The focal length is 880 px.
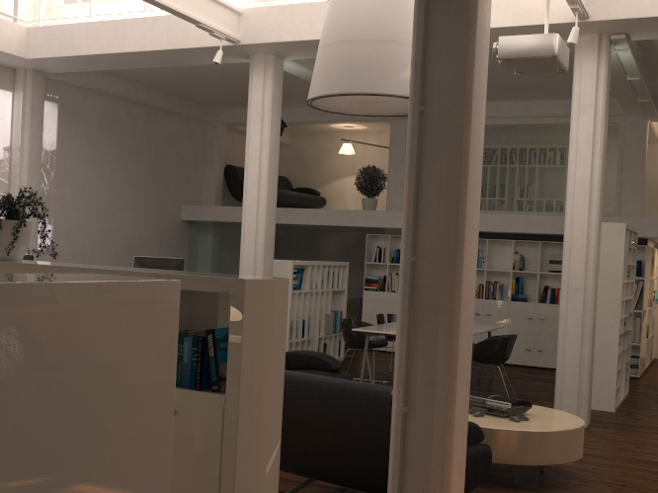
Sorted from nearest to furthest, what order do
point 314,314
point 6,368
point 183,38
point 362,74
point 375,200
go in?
point 6,368, point 362,74, point 183,38, point 314,314, point 375,200

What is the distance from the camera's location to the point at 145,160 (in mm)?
18916

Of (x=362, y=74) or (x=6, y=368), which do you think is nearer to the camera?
(x=6, y=368)

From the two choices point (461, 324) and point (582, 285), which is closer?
point (461, 324)

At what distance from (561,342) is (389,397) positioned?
5790mm

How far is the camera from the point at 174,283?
13.4 ft

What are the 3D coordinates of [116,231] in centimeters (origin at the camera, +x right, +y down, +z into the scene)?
(-444, -31, 1805)

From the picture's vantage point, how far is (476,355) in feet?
41.9

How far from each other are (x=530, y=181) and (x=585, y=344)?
736 centimetres

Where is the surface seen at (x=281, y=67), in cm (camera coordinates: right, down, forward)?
(-74, -274, 1347)

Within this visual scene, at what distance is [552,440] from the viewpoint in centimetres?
803

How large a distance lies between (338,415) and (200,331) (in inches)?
70.6

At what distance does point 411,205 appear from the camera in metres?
5.59

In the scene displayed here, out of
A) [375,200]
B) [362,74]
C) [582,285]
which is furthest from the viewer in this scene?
[375,200]

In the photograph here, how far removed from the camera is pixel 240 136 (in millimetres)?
22661

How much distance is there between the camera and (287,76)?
652 inches

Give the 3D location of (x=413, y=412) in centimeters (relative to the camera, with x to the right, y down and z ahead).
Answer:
(53, 105, 555)

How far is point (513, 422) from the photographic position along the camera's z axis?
8.30 metres

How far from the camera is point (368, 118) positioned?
19.4 meters

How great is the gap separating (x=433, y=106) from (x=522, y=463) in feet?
12.7

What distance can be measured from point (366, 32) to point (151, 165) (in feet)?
36.7

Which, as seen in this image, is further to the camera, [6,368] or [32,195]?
[32,195]

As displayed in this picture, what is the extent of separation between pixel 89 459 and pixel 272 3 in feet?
36.1
